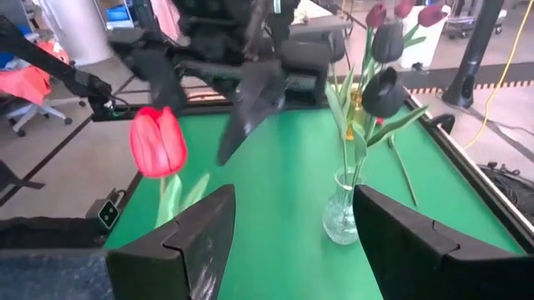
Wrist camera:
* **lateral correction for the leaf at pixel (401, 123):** right
